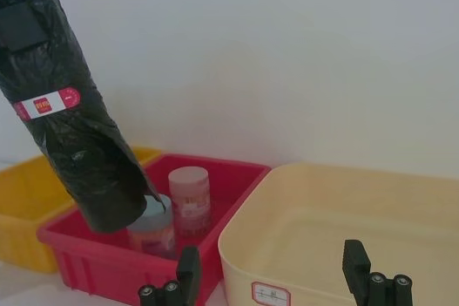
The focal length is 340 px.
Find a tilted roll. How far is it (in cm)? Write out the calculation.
Pixel: (68, 119)
Edges: (24, 123), (95, 84)
Size in the image = √((95 - 24)² + (123 - 84)²) = 81 px
Real size ≈ 4.4 cm
Distance = focal length · real size / size in the image = 340 · 4.4 / 81 = 18.5 cm
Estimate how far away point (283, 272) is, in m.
0.392
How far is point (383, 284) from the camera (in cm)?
14.7
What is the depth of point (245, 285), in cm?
27.2
